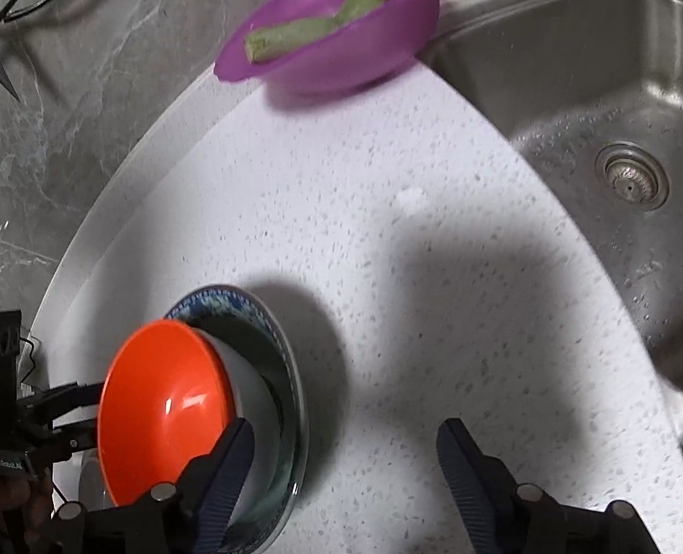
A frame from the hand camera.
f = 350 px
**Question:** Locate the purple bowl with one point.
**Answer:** (335, 38)

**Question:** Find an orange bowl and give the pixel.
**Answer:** (160, 406)

